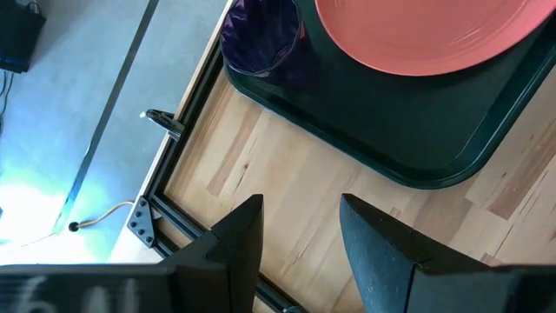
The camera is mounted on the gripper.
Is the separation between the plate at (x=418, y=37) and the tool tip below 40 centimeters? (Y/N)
Y

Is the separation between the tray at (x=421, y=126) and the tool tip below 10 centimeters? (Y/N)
N

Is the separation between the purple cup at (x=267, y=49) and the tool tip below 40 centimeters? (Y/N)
Y

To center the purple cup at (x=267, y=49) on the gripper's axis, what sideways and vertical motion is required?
2.7 centimeters to the left, then 6.4 centimeters up

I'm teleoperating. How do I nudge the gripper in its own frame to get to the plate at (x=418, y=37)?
14.8 centimeters to the right, then 7.7 centimeters up, then 25.4 centimeters forward

